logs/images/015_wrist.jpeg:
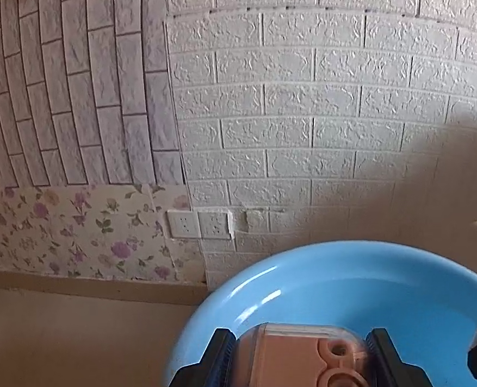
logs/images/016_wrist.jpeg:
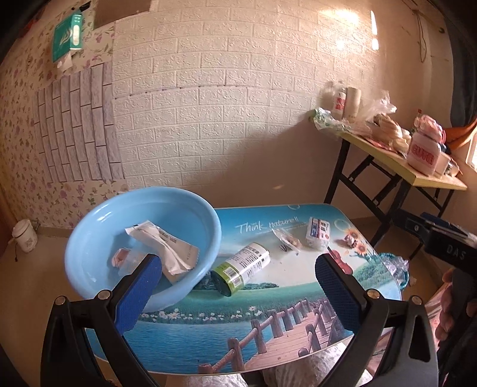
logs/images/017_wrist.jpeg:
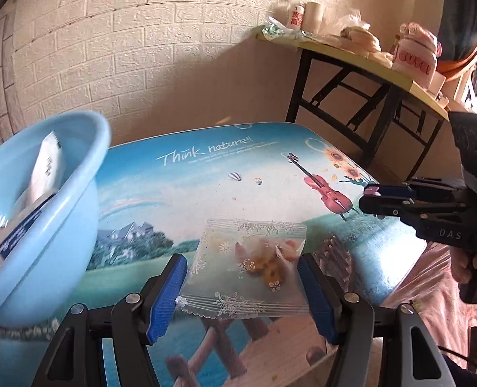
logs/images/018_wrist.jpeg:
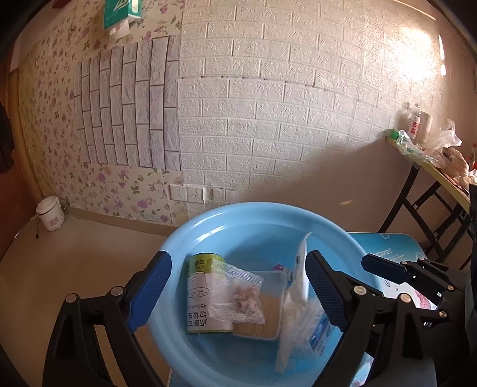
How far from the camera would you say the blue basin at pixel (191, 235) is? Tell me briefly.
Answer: Close to 0.214 metres.
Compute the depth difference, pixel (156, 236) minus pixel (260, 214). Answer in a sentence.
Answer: Pixel (156, 236) sits 0.771 metres further back.
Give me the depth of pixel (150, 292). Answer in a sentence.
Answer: That's 0.079 metres.
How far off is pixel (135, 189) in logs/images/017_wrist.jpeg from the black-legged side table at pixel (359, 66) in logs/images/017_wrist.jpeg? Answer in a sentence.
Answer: That's roughly 0.467 metres.
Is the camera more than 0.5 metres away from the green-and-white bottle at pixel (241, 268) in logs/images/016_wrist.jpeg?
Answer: nope
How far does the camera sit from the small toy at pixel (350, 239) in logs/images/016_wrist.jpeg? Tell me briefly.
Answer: 0.345 metres.
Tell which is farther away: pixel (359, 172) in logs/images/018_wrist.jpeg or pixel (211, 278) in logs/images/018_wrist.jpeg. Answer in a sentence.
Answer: I'd go with pixel (359, 172) in logs/images/018_wrist.jpeg.
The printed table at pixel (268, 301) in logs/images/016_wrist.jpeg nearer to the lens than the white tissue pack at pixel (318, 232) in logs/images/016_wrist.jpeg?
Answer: yep
